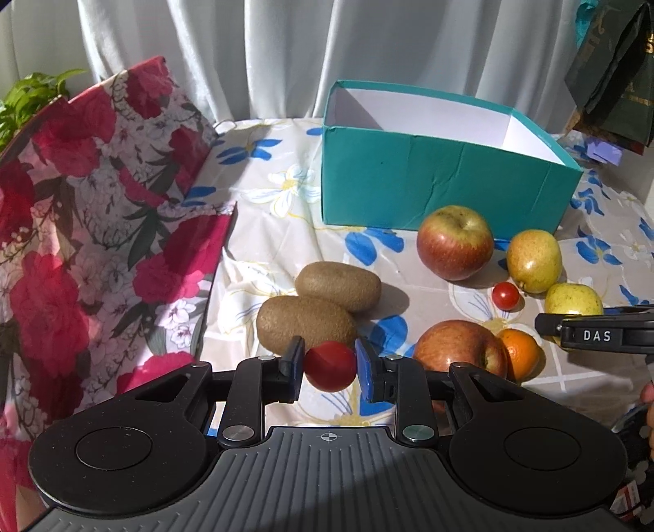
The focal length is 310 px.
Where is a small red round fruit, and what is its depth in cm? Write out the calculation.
Pixel: (330, 362)
Opposite edges: (330, 341), (330, 392)
Size in the image = 392 - 341 = 51 px
Physical size ~ 2.3 cm
Distance from the camera = focal length * physical size / size in the image = 310 * 2.3 / 51 = 14.0 cm
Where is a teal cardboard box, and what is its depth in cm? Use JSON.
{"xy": [405, 152], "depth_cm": 25.1}
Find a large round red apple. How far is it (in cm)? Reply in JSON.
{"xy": [455, 239], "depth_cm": 23.4}
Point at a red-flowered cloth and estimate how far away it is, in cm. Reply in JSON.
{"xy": [107, 264], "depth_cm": 25.1}
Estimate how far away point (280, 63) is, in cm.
45.0
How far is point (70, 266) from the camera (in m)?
0.200
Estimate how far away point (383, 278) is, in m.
0.275
